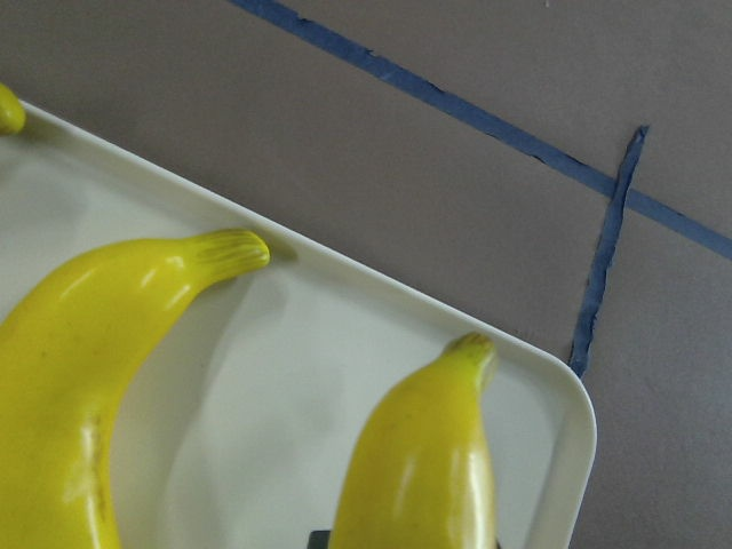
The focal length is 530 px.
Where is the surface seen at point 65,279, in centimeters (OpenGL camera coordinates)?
(-9.0, -0.1, -15.9)

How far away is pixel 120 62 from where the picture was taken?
7.76 inches

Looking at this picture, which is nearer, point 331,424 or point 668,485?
point 331,424

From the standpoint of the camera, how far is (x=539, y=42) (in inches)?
9.89

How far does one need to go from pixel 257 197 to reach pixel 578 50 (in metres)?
0.172

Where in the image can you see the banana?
(423, 456)

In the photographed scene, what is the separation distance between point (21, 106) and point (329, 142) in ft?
0.348

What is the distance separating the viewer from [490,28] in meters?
0.244

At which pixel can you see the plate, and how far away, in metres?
(262, 379), 0.198 metres

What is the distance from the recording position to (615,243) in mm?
252

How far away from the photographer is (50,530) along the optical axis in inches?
5.68

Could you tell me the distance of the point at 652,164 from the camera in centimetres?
26.3

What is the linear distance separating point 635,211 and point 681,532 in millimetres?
152

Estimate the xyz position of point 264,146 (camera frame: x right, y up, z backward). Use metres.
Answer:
(-0.040, 0.051, -0.209)

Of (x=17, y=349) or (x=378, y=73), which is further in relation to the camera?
(x=378, y=73)

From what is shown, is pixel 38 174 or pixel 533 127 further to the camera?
pixel 533 127

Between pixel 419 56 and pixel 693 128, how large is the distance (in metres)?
0.153

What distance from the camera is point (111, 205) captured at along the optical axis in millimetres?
189

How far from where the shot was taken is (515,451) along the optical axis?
223mm
